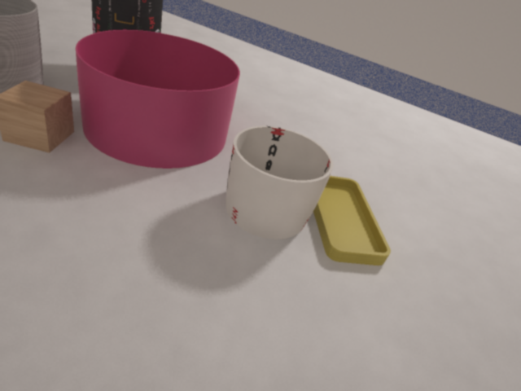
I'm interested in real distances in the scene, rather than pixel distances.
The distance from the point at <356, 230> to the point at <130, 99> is 19cm.
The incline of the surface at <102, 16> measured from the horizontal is 90 degrees.
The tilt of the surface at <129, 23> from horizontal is 90 degrees.
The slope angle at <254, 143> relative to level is 88 degrees.
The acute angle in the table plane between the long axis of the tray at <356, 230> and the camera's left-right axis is 85 degrees.
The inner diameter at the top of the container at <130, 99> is 13cm.
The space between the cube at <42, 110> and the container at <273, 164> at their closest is 13cm.
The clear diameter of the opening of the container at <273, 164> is 7cm.
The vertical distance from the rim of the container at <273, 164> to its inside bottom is 5cm.
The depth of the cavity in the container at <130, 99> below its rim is 6cm.
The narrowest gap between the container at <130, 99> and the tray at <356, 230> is 8cm.
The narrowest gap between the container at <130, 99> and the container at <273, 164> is 4cm.
